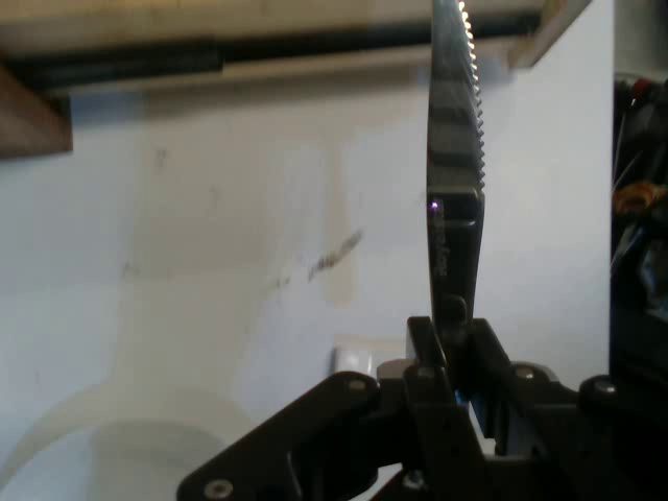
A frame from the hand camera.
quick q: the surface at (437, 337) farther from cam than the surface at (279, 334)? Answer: No
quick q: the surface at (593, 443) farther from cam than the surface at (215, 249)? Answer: No
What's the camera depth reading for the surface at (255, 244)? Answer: Maybe 41 centimeters.
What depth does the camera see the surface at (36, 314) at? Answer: It's about 40 centimeters away.
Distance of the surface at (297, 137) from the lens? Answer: Estimated at 43 centimeters.
